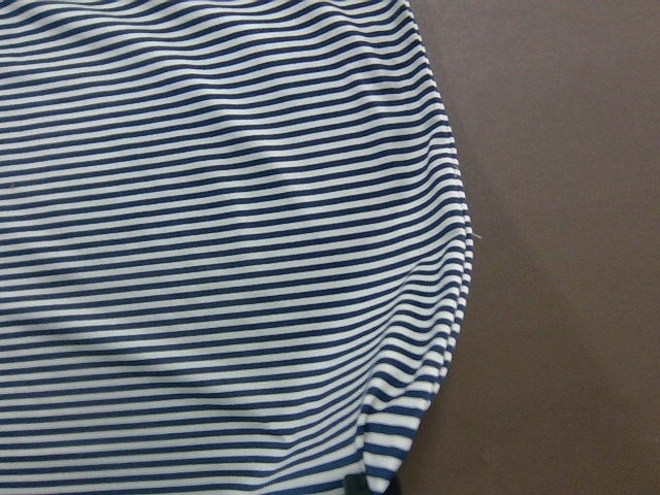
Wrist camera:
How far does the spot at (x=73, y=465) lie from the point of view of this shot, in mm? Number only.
226
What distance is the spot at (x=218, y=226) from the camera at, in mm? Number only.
248
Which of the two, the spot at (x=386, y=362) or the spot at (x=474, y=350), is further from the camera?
spot at (x=474, y=350)
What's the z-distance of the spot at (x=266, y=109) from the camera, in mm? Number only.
258
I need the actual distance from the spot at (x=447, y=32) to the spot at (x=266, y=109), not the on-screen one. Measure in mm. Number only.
102
